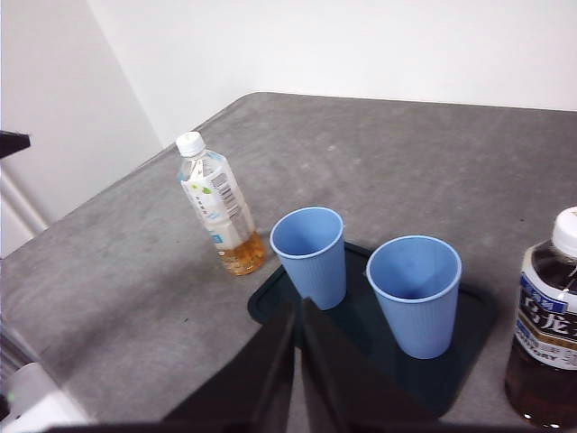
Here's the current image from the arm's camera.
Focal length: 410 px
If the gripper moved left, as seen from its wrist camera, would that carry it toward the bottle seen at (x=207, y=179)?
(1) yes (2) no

(1)

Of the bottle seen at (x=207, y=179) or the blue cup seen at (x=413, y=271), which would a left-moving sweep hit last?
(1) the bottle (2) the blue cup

(1)

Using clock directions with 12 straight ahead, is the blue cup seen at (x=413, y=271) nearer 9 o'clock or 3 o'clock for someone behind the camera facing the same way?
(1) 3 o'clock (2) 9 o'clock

(1)

